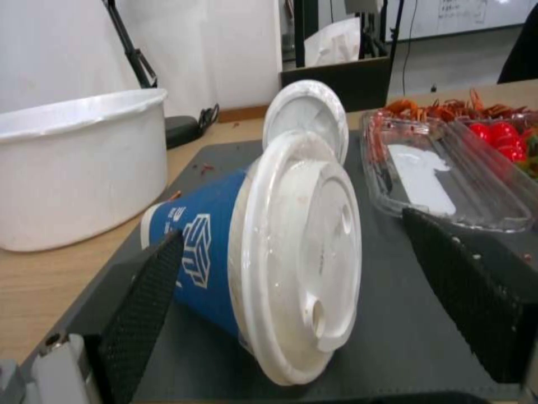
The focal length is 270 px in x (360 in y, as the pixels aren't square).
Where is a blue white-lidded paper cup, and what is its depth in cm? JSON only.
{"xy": [269, 270], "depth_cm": 10.3}
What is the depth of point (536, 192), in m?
0.191
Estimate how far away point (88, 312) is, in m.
0.073
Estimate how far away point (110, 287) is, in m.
0.081
